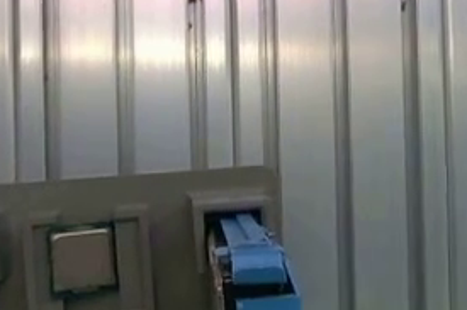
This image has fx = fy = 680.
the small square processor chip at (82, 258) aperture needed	31 mm
